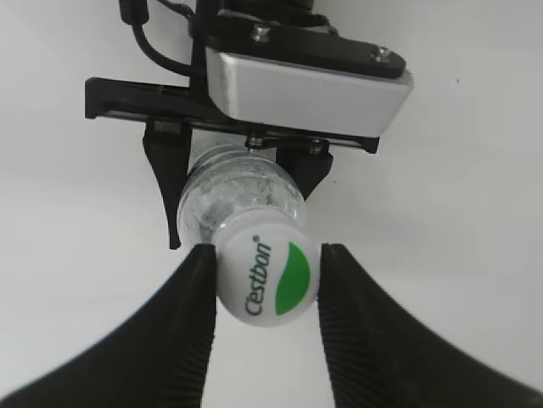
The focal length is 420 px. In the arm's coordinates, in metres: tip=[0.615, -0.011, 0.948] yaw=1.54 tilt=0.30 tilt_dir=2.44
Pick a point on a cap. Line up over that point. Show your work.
Cap: pixel (269, 274)
Where the gripper would land: (269, 275)
Offset right in the picture ≈ -0.004 m
Offset up in the picture ≈ 0.007 m
Picture right, in the arm's axes = (cos(yaw), sin(yaw)) = (cos(1.54), sin(1.54)) = (0.031, 1.000)
Picture up, in the arm's axes = (-sin(yaw), cos(yaw)) = (-1.000, 0.031)
Move = offset right * picture right + offset up * picture up = -0.004 * (0.031, 1.000) + 0.007 * (-1.000, 0.031) = (-0.007, -0.004) m
Target = tip + move = (0.615, -0.011) + (-0.007, -0.004) = (0.608, -0.015) m
Length of the move = sqrt((-0.007)^2 + (-0.004)^2) = 0.008 m
Lined up to begin with (within 0.02 m)? 0.008 < 0.02, so yes
